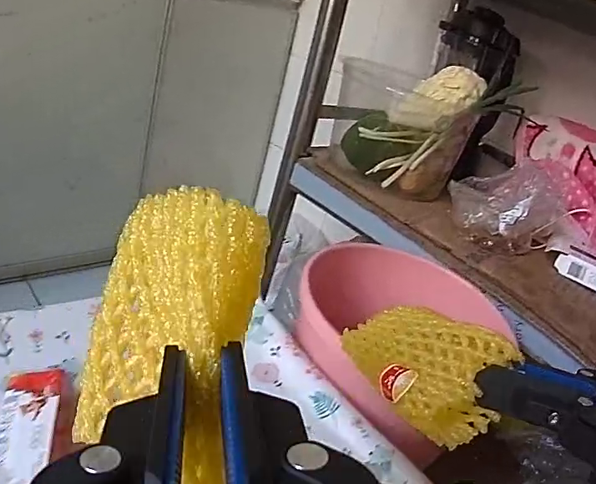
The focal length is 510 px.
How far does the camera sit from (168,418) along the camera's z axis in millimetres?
87

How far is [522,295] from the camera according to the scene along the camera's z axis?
55.1 cm

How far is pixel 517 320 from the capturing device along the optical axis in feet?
1.825

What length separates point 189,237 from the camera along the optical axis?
0.133 m

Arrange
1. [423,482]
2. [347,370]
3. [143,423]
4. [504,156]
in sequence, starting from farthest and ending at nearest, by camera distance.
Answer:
[504,156] → [347,370] → [423,482] → [143,423]

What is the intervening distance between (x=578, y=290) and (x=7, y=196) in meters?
1.033

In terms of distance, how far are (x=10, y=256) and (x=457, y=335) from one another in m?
1.061

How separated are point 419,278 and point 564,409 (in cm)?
38.9

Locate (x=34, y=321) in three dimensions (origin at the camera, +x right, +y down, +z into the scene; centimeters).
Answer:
(-19.3, 6.1, 34.3)

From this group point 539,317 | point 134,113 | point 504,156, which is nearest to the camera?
point 539,317

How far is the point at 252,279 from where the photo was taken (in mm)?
134

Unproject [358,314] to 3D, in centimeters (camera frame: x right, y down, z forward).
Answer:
(6.9, 8.0, 57.3)

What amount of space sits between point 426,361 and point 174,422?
146 mm

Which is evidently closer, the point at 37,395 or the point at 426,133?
the point at 37,395

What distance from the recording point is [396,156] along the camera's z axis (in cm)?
69.4

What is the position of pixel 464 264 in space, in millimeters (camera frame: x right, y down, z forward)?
(201, 27, 595)

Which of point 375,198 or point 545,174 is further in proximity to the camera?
point 375,198

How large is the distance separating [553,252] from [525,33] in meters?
0.429

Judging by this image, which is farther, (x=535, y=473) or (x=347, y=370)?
(x=535, y=473)

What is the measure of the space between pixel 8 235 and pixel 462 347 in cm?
103.7

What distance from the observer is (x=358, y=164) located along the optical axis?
715 mm

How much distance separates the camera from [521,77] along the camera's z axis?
0.869 meters

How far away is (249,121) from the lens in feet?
4.253
